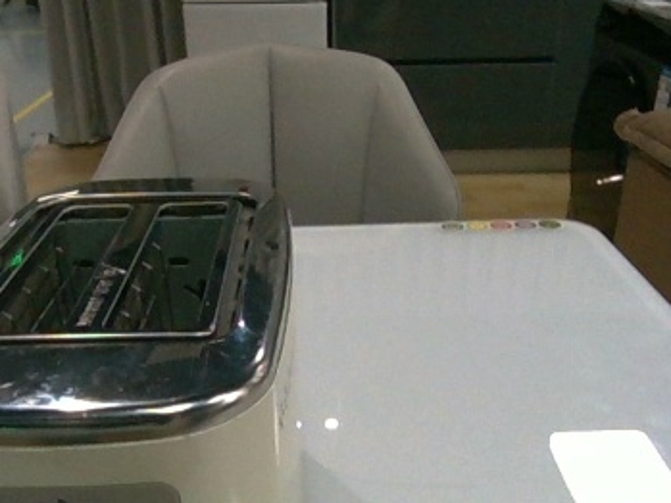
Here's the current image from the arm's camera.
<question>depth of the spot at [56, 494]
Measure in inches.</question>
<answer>9.7 inches</answer>
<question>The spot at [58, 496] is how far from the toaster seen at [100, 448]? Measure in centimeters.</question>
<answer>2.6 centimeters</answer>
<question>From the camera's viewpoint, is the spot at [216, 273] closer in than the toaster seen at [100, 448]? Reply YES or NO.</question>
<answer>NO</answer>
